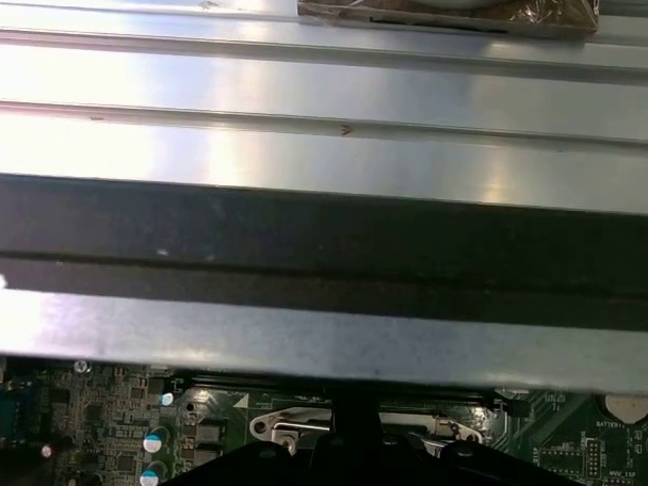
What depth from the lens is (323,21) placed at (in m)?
0.230

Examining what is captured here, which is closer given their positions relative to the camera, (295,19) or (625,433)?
(625,433)

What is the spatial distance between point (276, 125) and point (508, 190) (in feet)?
0.417

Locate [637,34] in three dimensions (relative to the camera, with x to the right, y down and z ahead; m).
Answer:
(0.171, -0.113, 0.228)

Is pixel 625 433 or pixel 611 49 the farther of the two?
pixel 611 49

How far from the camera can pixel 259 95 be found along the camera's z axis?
22.6 cm

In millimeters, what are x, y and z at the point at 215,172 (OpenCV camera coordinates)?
(-57, -37, 224)

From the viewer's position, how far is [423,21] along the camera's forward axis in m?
0.226

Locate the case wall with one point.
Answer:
(329, 235)

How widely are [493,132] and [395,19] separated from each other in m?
0.080

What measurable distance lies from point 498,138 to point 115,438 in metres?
0.237

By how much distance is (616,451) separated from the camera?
0.604ft

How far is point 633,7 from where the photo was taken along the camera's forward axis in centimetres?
23.0

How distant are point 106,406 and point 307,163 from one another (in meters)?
0.150

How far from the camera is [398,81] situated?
227 millimetres

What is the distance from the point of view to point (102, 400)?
187 millimetres

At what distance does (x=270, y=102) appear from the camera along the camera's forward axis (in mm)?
226
